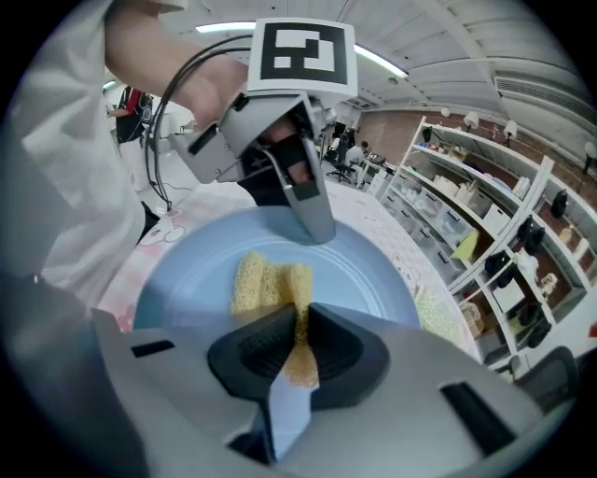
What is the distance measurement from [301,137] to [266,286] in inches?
4.63

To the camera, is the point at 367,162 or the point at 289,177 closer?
the point at 289,177

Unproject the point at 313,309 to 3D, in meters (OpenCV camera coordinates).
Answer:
(0.008, 0.053, 0.093)

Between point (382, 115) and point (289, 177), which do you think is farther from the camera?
point (382, 115)

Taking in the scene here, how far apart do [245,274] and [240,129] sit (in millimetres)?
109

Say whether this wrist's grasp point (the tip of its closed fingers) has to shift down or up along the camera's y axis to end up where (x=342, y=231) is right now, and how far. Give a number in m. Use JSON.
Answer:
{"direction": "up", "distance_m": 0.058}

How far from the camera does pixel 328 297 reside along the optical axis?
5.15 inches

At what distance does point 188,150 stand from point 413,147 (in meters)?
2.919

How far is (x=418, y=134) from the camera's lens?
1684 mm

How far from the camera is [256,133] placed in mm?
72

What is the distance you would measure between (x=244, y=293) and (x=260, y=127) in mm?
123

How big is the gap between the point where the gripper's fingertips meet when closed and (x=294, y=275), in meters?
0.021

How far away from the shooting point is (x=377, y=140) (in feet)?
11.869

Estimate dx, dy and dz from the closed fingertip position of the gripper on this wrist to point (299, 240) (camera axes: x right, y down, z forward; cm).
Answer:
(0.4, -4.8, 4.3)

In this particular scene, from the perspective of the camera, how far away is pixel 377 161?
3.285m

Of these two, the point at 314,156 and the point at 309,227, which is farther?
the point at 309,227

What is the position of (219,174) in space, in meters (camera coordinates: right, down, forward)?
(-0.070, -0.051, 0.103)

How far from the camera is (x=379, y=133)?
353.5 cm

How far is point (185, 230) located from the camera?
179 millimetres

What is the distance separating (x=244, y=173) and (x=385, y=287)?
18.4 centimetres

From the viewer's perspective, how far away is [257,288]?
11.3 centimetres

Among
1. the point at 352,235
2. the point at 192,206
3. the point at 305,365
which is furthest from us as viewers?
the point at 192,206

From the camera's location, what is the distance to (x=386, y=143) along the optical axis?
10.500 feet

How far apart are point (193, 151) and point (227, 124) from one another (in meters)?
0.052

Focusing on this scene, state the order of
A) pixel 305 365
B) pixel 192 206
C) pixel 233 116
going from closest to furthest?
pixel 233 116 < pixel 305 365 < pixel 192 206

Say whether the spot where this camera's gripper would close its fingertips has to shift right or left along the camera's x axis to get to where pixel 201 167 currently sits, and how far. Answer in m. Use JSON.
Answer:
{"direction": "left", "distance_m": 0.079}

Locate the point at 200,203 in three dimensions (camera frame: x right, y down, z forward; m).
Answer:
(-0.196, -0.060, 0.231)
